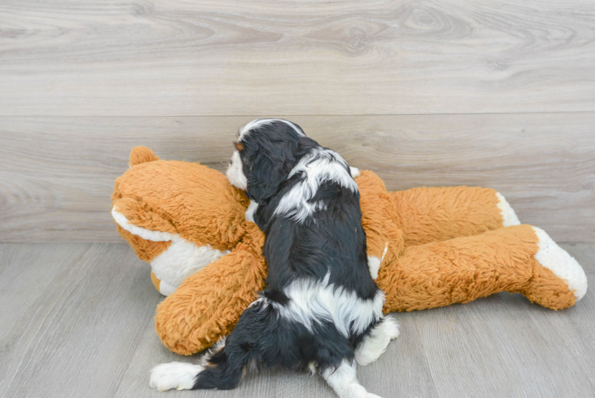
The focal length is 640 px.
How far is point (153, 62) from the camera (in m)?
0.878
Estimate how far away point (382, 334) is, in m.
0.747
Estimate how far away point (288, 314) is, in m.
0.682
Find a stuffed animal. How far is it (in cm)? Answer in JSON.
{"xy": [392, 223], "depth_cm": 81.7}
